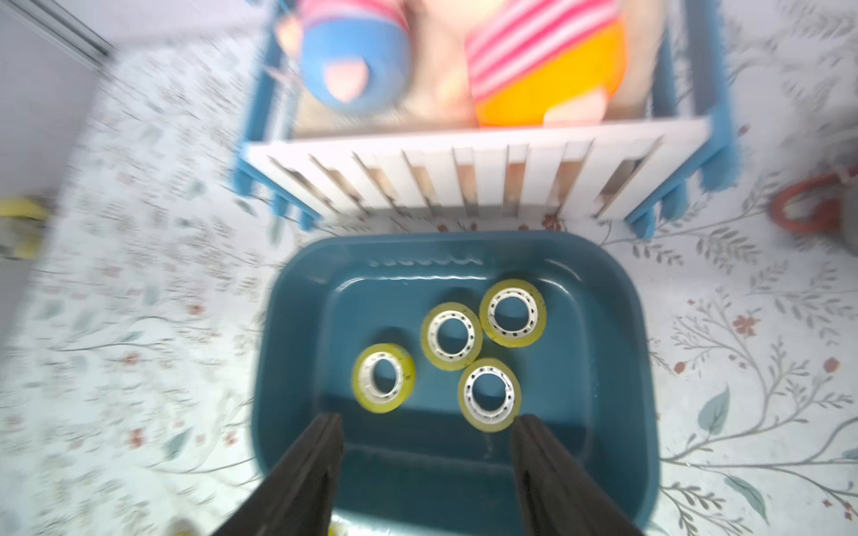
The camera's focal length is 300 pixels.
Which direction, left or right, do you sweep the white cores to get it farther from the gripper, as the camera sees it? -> Right
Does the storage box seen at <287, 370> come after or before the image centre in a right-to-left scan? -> After
